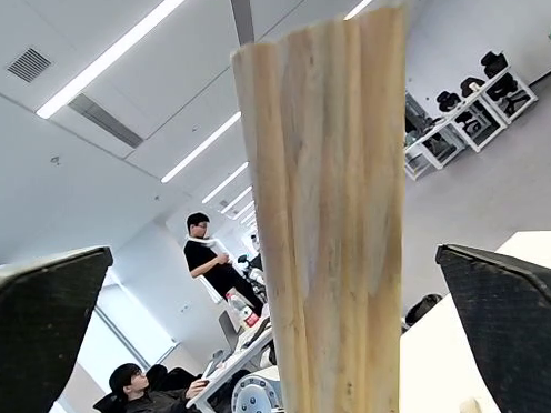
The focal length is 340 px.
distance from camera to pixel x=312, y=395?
0.101 metres
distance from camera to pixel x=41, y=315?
0.066 metres
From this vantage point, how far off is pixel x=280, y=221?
0.094 metres
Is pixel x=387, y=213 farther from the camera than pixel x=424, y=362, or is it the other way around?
pixel x=424, y=362
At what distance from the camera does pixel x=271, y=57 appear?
0.088 metres
